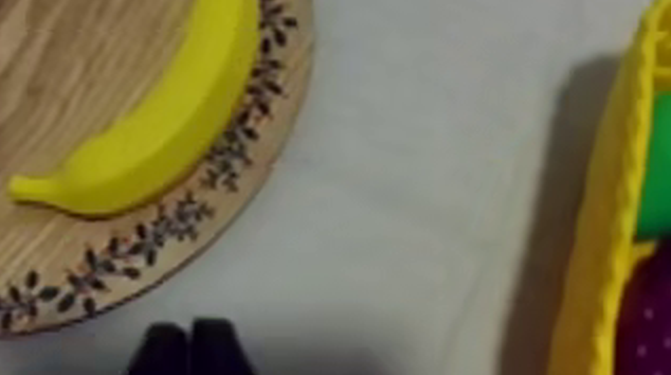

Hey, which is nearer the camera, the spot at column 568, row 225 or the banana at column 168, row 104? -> The banana at column 168, row 104
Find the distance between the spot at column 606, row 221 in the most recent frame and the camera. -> 0.290 meters
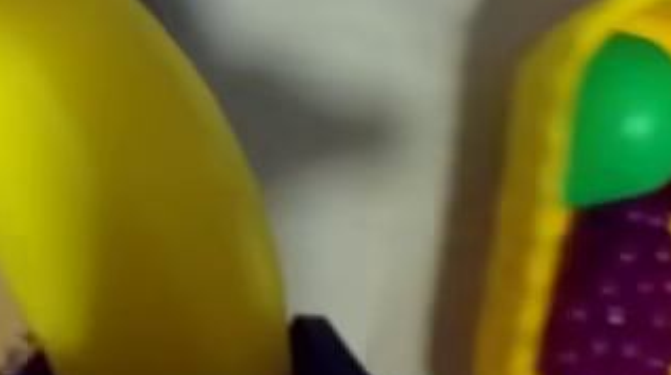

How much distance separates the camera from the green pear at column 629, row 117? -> 0.284 meters
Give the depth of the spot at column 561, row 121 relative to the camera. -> 0.232 meters
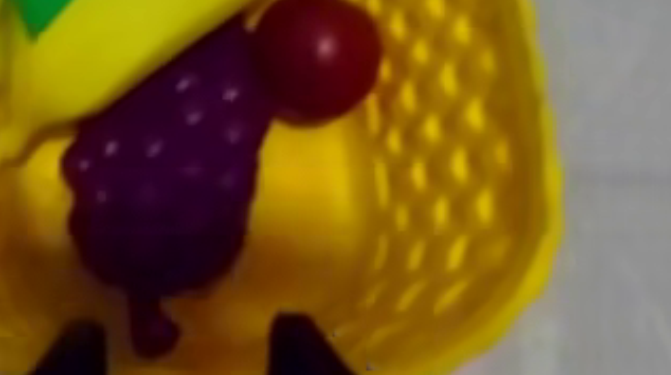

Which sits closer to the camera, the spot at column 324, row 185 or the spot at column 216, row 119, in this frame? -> The spot at column 216, row 119
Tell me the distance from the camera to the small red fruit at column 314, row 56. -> 0.276 meters
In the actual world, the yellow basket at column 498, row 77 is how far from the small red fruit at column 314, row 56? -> 0.063 meters
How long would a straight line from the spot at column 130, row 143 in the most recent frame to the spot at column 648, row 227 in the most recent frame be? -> 0.238 meters
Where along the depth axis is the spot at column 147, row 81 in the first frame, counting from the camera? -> 0.368 meters
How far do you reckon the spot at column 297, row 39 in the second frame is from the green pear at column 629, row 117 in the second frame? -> 0.133 meters
